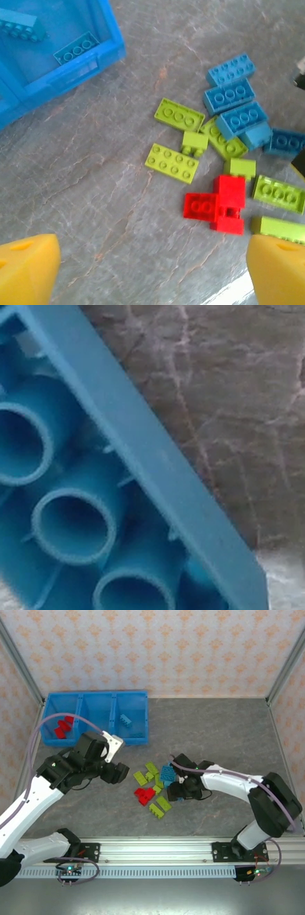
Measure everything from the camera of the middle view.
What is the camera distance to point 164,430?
0.302 feet

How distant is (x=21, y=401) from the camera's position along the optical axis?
7.9 cm

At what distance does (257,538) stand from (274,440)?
0.066ft

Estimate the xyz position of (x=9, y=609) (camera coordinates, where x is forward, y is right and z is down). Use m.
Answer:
(0.121, -0.032, 0.033)

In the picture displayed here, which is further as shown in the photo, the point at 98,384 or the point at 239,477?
the point at 239,477

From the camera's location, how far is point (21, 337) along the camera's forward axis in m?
0.089

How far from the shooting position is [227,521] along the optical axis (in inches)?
3.83

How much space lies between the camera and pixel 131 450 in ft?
0.250

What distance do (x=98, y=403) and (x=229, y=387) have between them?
0.029m

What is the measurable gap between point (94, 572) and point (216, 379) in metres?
0.042

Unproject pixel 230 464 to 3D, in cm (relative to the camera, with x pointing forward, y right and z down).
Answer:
(10.0, 1.4, 0.1)

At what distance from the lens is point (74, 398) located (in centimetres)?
9.1

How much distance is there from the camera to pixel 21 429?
0.287 feet

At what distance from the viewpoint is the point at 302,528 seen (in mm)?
102

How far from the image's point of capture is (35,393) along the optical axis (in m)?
0.083

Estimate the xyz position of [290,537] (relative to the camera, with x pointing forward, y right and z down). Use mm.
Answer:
(103, 26, 15)

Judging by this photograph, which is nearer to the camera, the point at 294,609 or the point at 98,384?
the point at 98,384

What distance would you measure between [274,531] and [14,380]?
5.5cm

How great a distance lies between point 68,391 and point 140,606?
0.123ft
